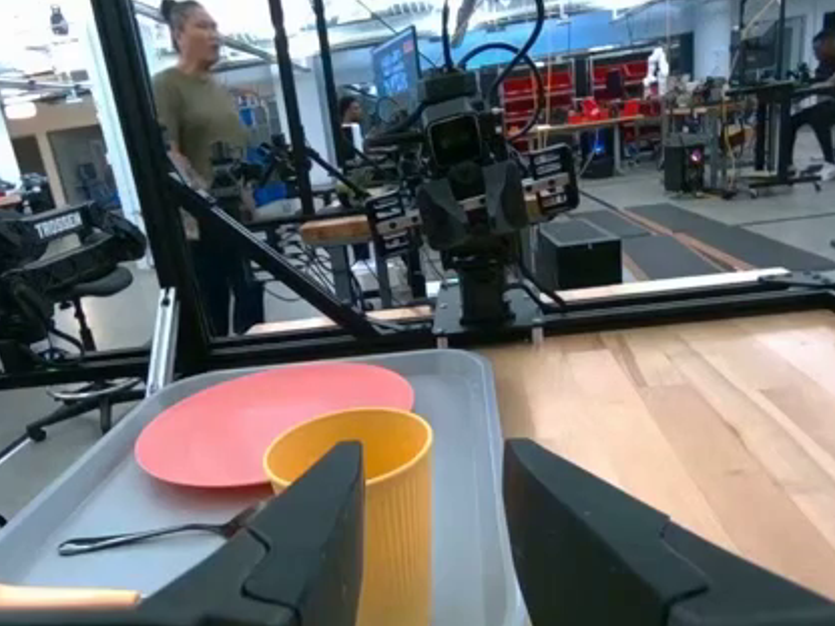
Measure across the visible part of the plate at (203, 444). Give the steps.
True size: about 24.6 cm
Edge pixels: (146, 468), (400, 376)
Apparent size = sqrt((400 - 146)^2 + (468 - 376)^2) = 270 px
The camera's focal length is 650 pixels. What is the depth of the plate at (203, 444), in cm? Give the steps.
Distance = focal length * true size / apparent size = 650 * 24.6 / 270 = 59.2 cm
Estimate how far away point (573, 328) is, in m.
0.749
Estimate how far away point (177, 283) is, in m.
0.761
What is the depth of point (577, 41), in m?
4.909
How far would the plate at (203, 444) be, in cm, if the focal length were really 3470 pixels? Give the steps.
Distance = focal length * true size / apparent size = 3470 * 24.6 / 270 = 316.2 cm
